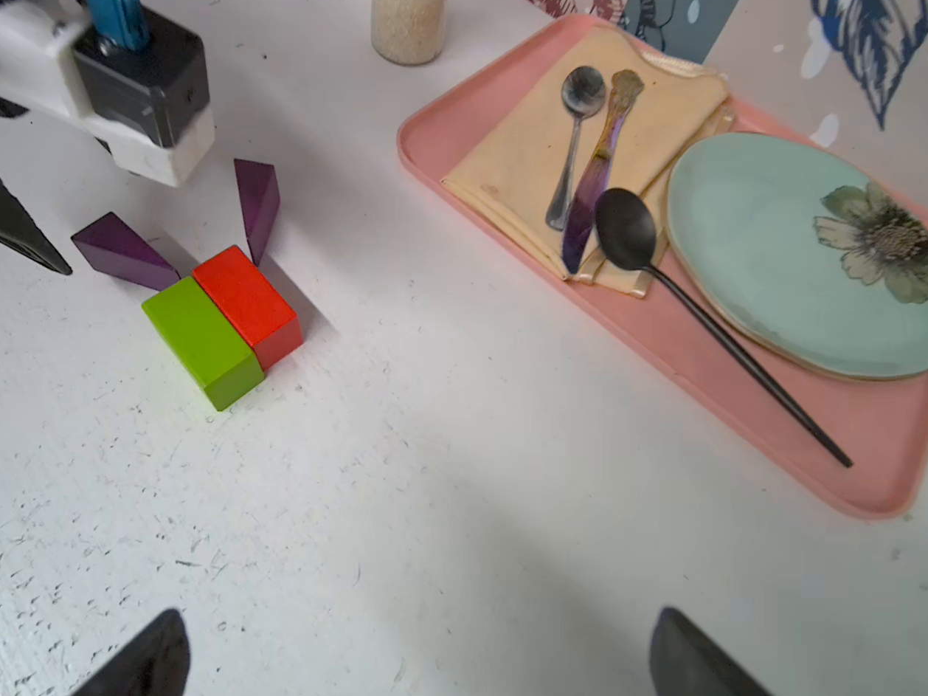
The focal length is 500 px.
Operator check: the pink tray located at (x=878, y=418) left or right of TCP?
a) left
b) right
b
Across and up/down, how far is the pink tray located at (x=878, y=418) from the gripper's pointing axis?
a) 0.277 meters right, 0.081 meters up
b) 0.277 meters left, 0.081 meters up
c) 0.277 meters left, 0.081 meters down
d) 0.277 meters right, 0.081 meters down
d
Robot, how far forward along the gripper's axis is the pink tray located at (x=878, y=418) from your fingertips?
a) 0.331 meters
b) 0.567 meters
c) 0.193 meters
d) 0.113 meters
c
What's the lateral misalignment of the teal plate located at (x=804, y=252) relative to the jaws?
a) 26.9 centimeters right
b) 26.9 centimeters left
a
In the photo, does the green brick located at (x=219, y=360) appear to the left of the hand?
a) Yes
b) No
a
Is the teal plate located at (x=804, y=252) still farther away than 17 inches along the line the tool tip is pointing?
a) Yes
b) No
b
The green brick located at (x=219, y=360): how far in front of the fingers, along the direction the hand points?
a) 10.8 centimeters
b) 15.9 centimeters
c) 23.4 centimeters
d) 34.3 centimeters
b
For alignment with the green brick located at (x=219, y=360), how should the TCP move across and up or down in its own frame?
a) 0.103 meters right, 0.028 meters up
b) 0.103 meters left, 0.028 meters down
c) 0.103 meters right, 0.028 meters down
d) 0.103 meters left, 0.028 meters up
b
